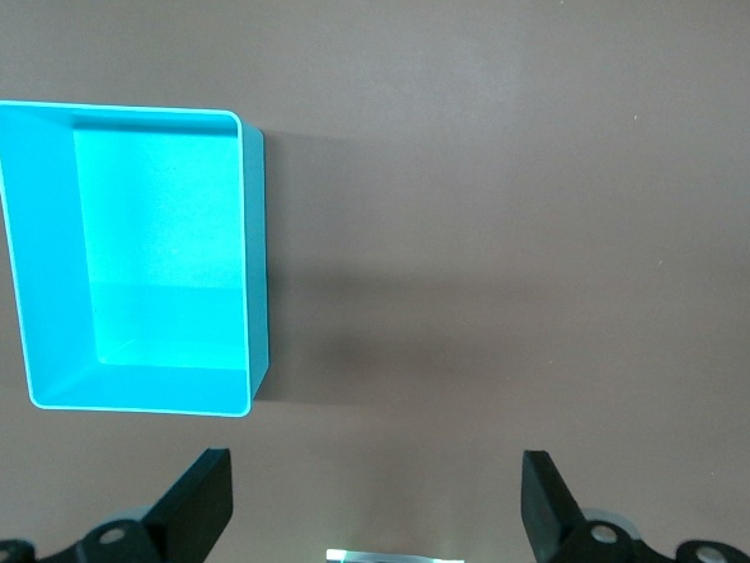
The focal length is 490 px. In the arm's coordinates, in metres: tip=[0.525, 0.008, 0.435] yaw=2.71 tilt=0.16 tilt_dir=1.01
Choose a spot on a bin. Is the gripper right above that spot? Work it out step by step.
Bin: pixel (254, 256)
Where the gripper would land: (409, 237)
Offset right in the picture ~ -0.169 m
Offset up in the picture ~ -0.008 m
Picture right, in the arm's axes = (cos(yaw), sin(yaw)) = (cos(2.71), sin(2.71)) = (-0.908, 0.418)
Picture up, in the arm's axes = (-sin(yaw), cos(yaw)) = (-0.418, -0.908)
Move = offset right * picture right + offset up * picture up = -0.169 * (-0.908, 0.418) + (-0.008) * (-0.418, -0.908) = (0.157, -0.063) m
New position = tip + move = (0.525, 0.008) + (0.157, -0.063) = (0.682, -0.055) m
Length of the move = sqrt(0.157**2 + (-0.063)**2) = 0.169 m
Lined up (within 0.02 m)? 0.169 >= 0.02, so no
